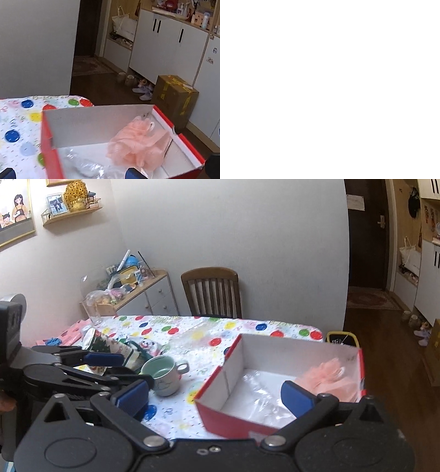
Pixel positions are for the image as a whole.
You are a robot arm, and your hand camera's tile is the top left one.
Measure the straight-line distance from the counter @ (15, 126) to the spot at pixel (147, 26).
224.4 centimeters
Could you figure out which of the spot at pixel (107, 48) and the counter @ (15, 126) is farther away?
the spot at pixel (107, 48)
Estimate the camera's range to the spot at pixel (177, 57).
214.7 centimeters
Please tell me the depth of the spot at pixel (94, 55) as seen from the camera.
341.4 centimeters
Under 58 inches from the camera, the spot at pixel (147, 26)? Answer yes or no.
no
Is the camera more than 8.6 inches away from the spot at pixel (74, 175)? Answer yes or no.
yes
